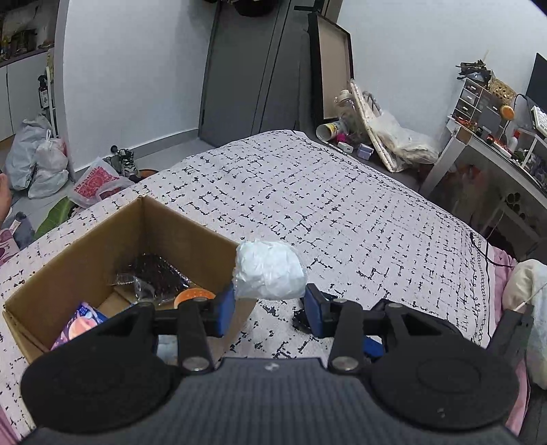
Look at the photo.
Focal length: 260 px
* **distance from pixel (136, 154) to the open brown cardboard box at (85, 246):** 128.8 cm.
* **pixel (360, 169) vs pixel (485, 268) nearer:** Pixel (485, 268).
